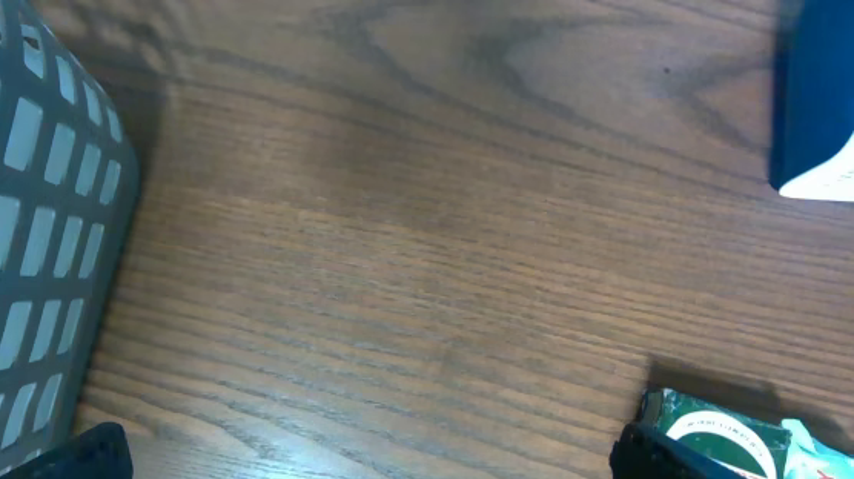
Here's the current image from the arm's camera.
Tell me the end-effector-frame translation to the snack bag seen at (817, 478). (in centimetres) Roughly is fine. Format: JSON Positive means right and down and forward. -> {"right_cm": 22, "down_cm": 12, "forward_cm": 10}
